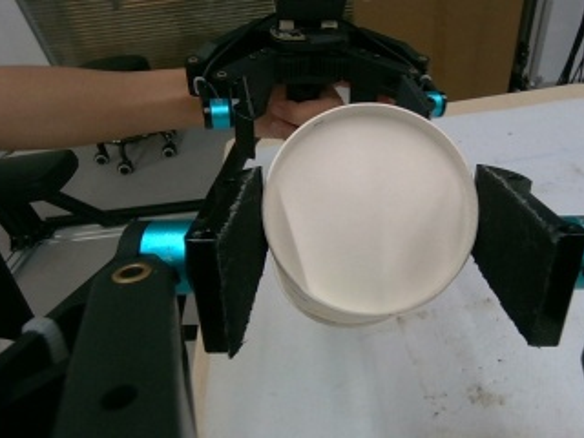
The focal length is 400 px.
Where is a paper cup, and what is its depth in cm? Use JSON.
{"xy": [371, 196], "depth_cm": 10.0}
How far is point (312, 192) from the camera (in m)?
0.099
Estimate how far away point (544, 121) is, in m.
0.519
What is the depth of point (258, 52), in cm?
23.3
